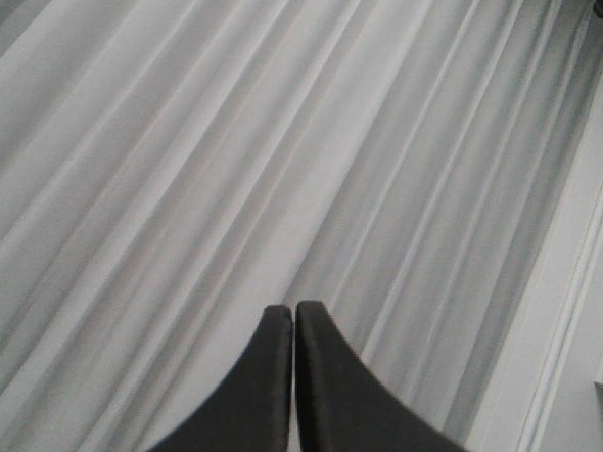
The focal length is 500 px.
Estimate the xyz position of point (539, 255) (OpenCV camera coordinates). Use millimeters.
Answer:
(653, 80, 1418)

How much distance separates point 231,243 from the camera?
0.906 meters

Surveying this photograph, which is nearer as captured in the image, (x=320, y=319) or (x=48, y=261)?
(x=320, y=319)

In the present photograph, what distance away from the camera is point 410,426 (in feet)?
0.232

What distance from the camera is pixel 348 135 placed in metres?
1.047

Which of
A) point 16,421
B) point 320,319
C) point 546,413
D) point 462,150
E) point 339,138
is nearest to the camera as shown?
point 320,319

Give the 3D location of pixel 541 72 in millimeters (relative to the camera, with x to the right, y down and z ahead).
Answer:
(658, -423, 1401)

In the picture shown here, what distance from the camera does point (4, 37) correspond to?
0.750 m

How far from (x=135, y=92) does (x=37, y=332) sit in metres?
0.404

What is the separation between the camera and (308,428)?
8.9cm

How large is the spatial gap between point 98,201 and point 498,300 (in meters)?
0.996

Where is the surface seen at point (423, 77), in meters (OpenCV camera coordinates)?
(0.282, -0.343, 1.167)

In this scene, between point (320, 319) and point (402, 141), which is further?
point (402, 141)

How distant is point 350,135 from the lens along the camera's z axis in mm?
1049

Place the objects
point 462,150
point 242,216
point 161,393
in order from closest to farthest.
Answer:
point 161,393 < point 242,216 < point 462,150

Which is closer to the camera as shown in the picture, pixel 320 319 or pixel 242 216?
pixel 320 319

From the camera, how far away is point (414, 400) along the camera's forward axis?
1097 mm

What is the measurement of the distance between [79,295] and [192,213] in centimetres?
22.3

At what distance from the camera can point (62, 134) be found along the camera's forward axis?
2.532 feet

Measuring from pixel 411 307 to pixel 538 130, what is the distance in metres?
0.659

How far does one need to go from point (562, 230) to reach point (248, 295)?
1015 mm

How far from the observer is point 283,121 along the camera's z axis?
98.0 cm

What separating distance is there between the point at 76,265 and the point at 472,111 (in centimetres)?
94.8
